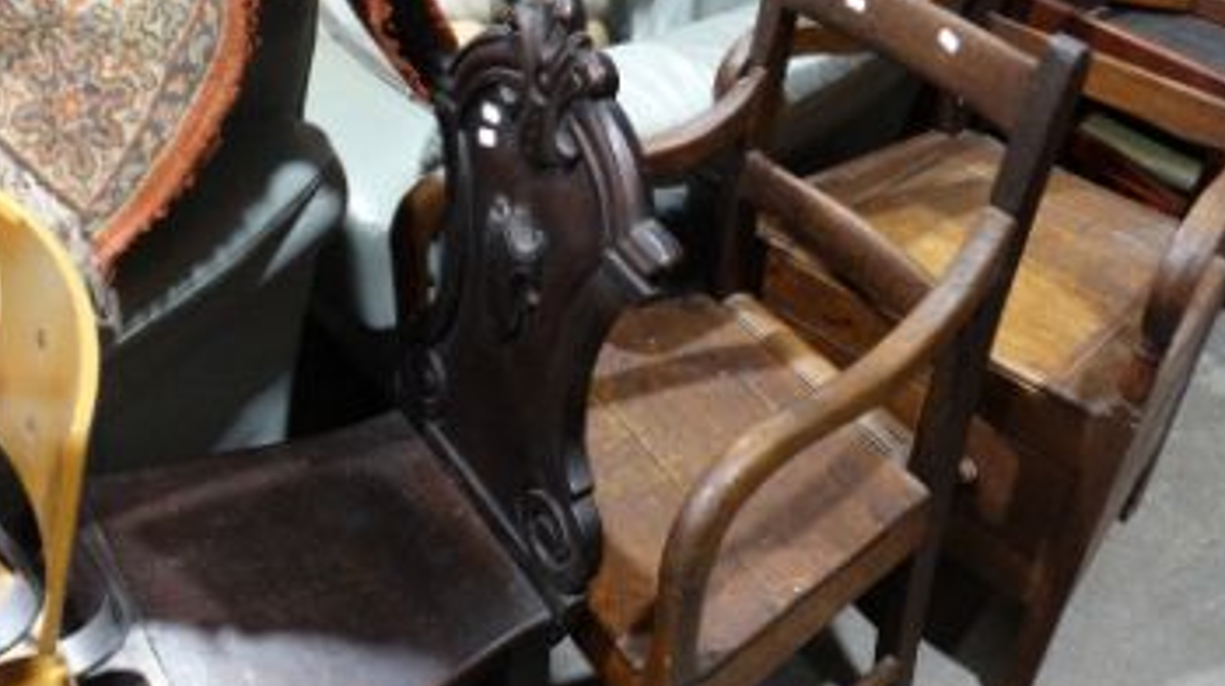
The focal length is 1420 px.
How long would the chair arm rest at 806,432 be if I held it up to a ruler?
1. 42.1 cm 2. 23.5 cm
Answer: 1. 42.1 cm
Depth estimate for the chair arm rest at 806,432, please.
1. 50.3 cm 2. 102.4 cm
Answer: 2. 102.4 cm
